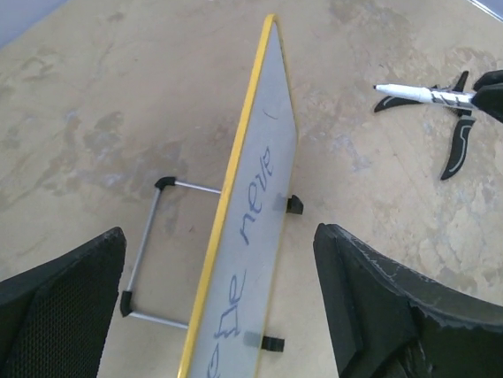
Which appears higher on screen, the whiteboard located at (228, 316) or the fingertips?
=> In the 2D image, the fingertips appear higher than the whiteboard located at (228, 316).
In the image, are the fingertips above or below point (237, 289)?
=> The fingertips appear above point (237, 289) in the image.
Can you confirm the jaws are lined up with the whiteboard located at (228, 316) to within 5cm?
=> no
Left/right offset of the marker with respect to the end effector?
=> My estimate is 14.1cm to the right.
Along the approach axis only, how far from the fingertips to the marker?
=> Approximately 11.1cm.
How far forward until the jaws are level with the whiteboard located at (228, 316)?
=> Around 1.3cm to go.
